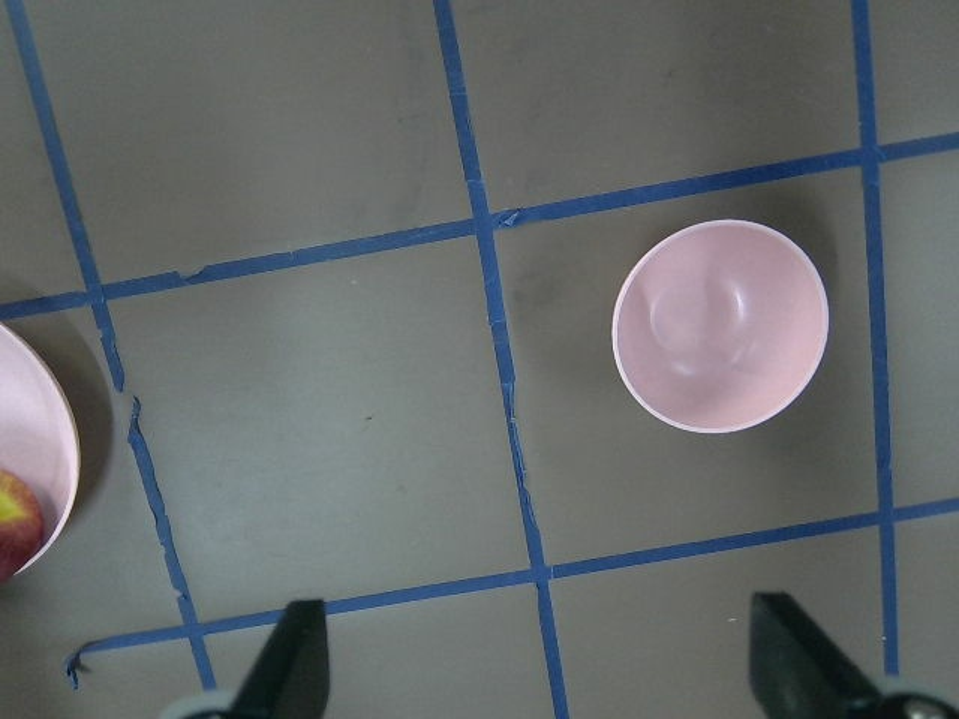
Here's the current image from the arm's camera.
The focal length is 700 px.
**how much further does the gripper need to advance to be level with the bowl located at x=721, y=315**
approx. 27.7 centimeters

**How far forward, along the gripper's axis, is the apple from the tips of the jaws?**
approx. 25.5 centimeters

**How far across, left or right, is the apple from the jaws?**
left 29.6 centimeters

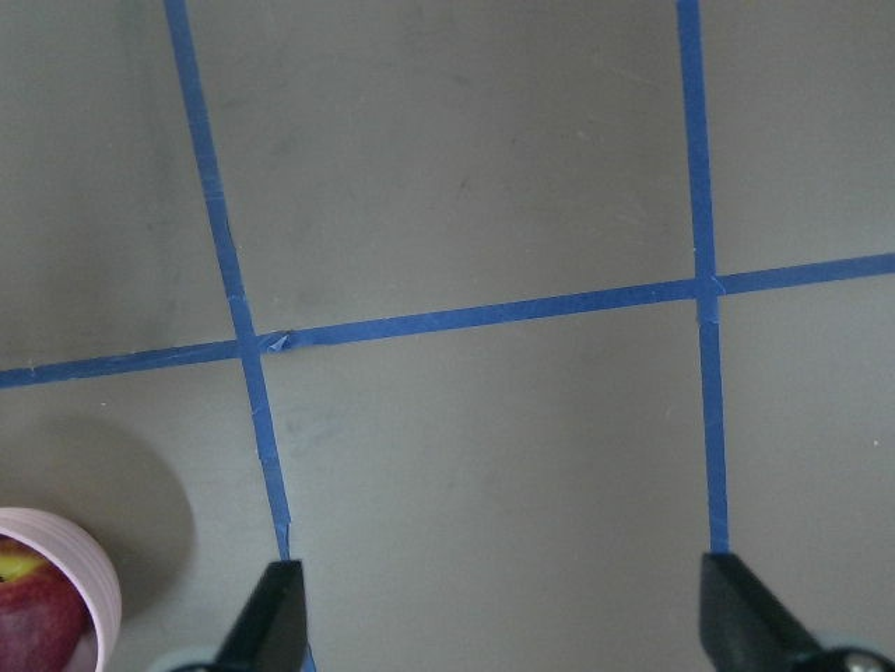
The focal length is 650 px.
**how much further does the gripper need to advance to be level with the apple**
approx. 14.8 centimeters

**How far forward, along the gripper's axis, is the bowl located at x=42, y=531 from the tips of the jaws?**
approx. 15.7 centimeters

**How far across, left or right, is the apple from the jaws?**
left 21.4 centimeters

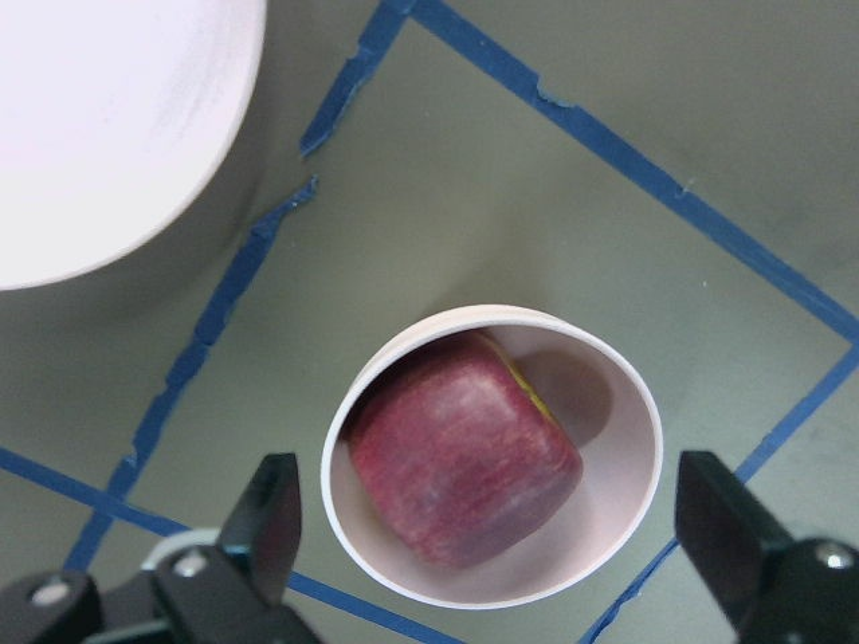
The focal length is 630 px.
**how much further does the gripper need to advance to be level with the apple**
approx. 4.4 centimeters

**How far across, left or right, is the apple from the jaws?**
left 0.5 centimeters

